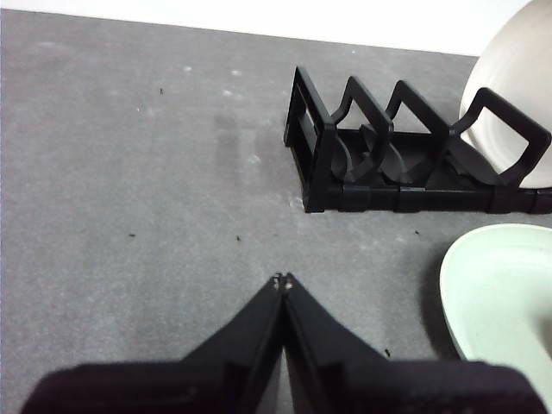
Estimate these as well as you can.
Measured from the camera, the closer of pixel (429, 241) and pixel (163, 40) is pixel (429, 241).
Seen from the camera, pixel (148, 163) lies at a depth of 34.0 cm.
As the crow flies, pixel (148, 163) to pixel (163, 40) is 33.7 cm.
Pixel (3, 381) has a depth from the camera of 18.6 cm.
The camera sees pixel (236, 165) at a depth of 35.8 cm.
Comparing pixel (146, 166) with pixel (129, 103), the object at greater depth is pixel (129, 103).
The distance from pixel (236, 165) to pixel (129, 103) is 15.3 cm.
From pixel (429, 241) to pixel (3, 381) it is 28.6 cm.
